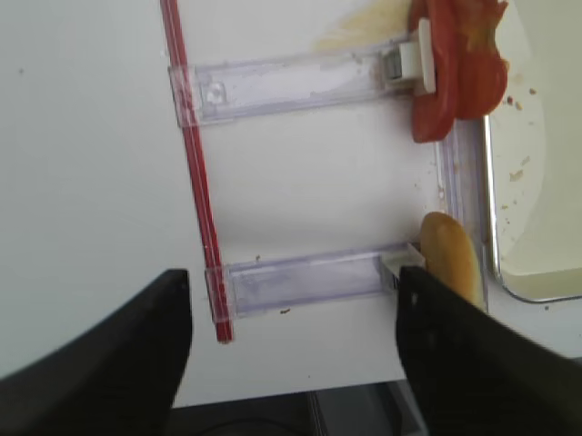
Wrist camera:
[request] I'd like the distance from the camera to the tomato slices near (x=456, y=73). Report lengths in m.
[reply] 0.244 metres
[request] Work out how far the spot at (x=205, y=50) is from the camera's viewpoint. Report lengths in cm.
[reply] 28.5 centimetres
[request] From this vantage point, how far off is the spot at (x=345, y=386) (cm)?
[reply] 32.6 centimetres
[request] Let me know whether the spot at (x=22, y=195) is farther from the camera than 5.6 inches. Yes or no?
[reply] yes
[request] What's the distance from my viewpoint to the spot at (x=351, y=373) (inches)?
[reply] 12.8 inches
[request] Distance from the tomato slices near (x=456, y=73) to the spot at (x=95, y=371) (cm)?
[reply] 23.1 centimetres
